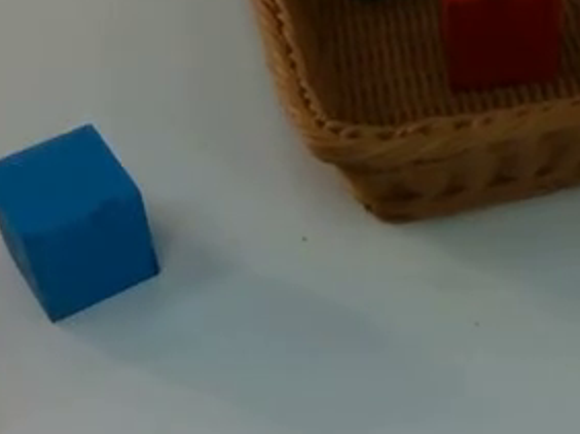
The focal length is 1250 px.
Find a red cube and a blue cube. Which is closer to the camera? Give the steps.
Red cube: at (502, 9), depth ~ 54.3 cm
Blue cube: at (68, 204), depth ~ 48.5 cm
Compare the depths: 48.5 < 54.3
Closer: blue cube
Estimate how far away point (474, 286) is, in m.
0.514
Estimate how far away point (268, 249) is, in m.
0.532
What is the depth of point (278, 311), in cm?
51.0
